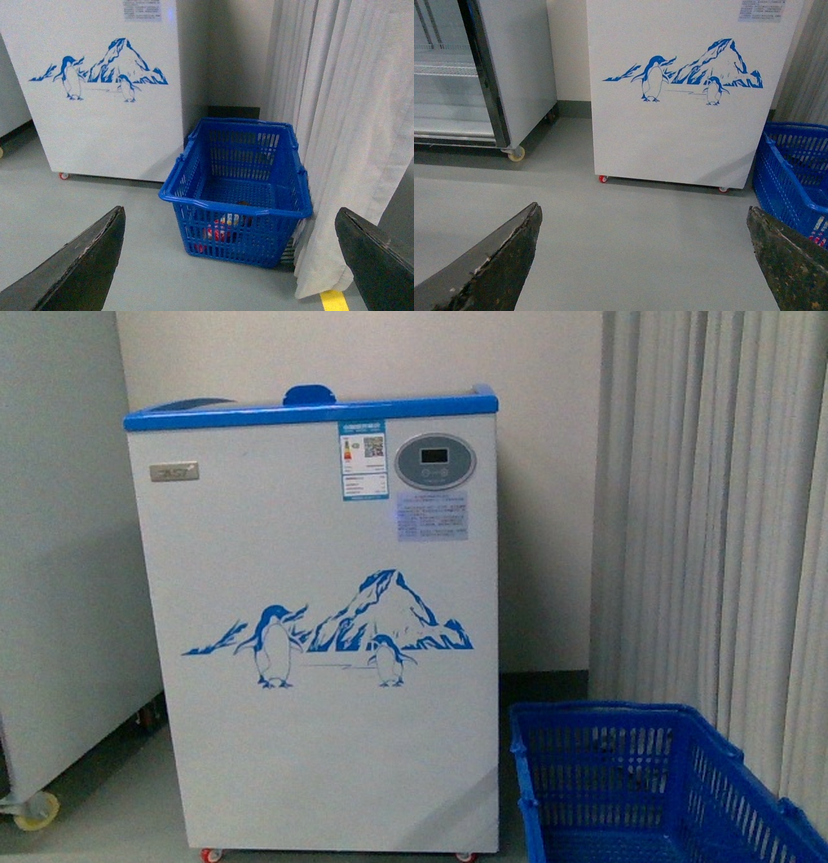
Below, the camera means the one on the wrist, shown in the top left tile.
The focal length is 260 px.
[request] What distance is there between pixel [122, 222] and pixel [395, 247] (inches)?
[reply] 3.5 in
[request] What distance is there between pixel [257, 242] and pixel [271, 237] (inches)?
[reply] 1.7 in
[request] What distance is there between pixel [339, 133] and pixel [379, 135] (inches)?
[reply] 3.5 in
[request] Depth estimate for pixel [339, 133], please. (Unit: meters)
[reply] 0.447 m
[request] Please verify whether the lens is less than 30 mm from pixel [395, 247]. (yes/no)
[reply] no
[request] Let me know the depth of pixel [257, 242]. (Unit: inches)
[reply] 24.9 in
